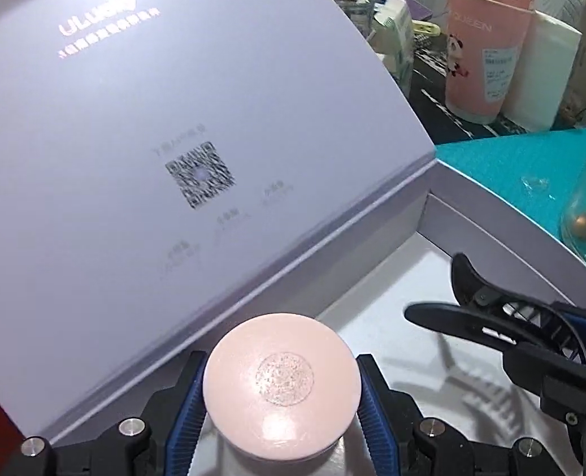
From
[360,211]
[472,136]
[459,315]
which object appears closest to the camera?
[459,315]

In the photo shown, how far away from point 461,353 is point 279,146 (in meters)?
0.131

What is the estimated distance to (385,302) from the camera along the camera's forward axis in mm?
175

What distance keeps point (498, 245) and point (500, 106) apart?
8.76 inches

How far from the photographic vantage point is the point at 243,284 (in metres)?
0.119

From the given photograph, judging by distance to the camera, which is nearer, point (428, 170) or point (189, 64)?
point (189, 64)

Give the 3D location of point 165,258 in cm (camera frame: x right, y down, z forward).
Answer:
(-4.2, 0.6, 10.9)

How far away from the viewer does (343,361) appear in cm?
10.3

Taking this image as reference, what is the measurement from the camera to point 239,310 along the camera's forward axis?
0.392ft

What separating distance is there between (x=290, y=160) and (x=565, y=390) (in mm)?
127

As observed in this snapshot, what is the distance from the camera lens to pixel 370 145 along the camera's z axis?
0.146 metres

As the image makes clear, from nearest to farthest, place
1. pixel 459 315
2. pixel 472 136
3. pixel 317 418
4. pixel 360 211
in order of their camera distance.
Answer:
pixel 317 418
pixel 459 315
pixel 360 211
pixel 472 136

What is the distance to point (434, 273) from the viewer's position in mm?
184

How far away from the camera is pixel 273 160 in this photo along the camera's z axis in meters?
0.128

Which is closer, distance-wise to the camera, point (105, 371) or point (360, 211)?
point (105, 371)

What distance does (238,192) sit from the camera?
4.78 inches

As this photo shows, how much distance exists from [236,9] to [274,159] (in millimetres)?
75

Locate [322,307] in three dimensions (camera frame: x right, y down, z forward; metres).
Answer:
(0.015, 0.034, 0.168)

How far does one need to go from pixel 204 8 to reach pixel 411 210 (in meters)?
0.141

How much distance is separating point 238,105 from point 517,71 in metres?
0.308

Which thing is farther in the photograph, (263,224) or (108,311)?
(263,224)

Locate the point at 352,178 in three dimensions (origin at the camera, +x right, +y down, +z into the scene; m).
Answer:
(0.024, -0.025, 0.141)

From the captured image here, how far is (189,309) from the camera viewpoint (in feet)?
0.364
